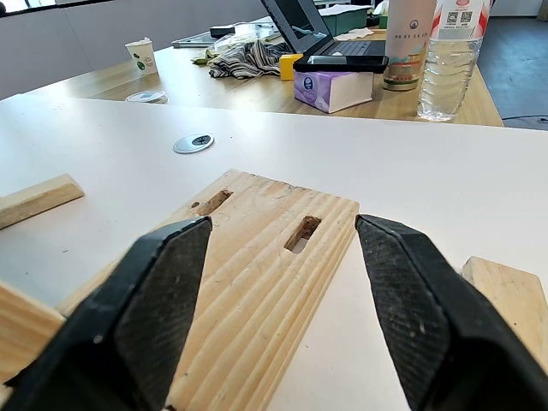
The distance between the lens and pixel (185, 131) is 42 centimeters.
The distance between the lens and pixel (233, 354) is 13 centimeters.
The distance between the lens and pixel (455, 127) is 34 centimeters.
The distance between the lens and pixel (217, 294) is 15 centimeters.
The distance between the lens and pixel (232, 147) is 36 centimeters.
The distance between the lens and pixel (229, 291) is 15 centimeters.
